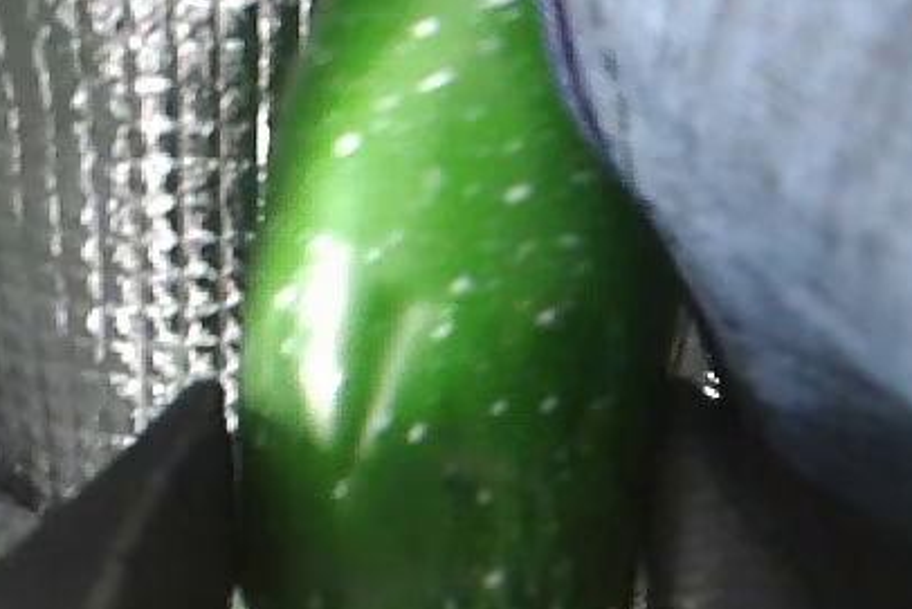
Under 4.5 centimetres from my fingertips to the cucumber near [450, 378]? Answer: yes
